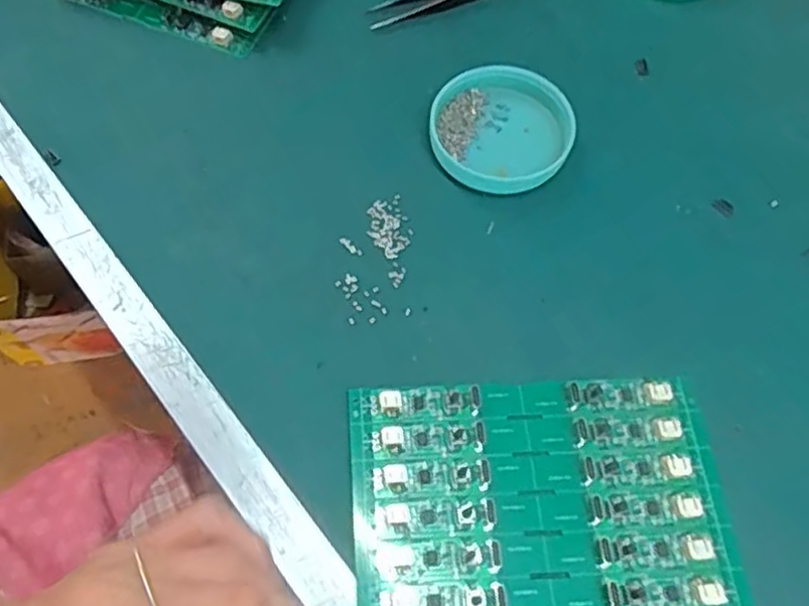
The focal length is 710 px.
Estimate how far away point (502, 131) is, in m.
0.330
